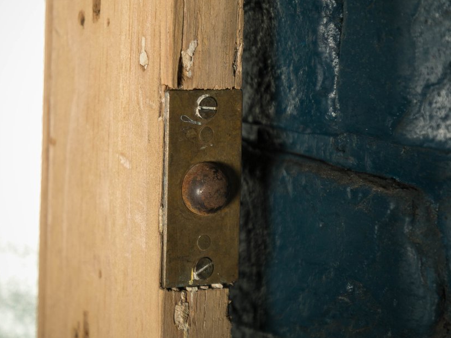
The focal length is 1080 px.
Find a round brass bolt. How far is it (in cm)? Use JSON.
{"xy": [205, 188], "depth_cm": 34.6}
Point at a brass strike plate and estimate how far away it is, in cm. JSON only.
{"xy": [201, 186], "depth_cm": 34.6}
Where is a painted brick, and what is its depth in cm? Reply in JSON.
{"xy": [296, 37], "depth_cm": 41.1}
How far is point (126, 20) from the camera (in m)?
0.361
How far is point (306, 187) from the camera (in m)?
0.412
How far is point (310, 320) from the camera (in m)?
0.418
